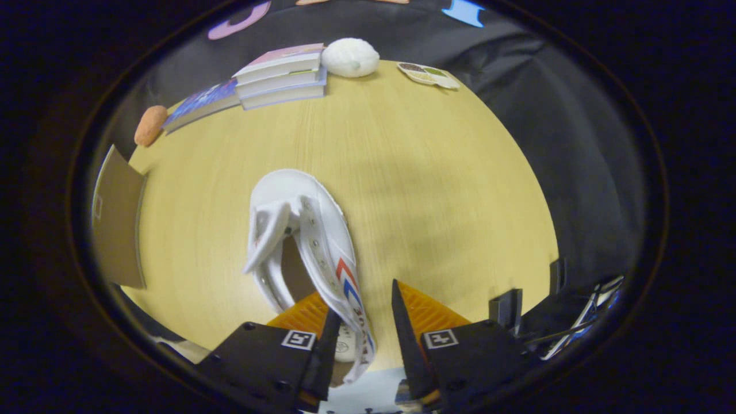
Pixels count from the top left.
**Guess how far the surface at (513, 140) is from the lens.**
Around 13.8 inches.

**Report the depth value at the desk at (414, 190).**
Maybe 9.6 inches.

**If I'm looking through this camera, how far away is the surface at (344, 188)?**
Close to 9.0 inches.

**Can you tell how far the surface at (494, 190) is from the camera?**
Around 10.7 inches.

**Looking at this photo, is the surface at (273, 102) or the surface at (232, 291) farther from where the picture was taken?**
It would be the surface at (273, 102).

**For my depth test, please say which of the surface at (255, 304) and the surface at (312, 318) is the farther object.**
The surface at (255, 304) is further.

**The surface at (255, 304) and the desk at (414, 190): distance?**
Straight line: 10.0 inches.

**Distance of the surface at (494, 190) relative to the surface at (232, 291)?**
I get 16.3 inches.

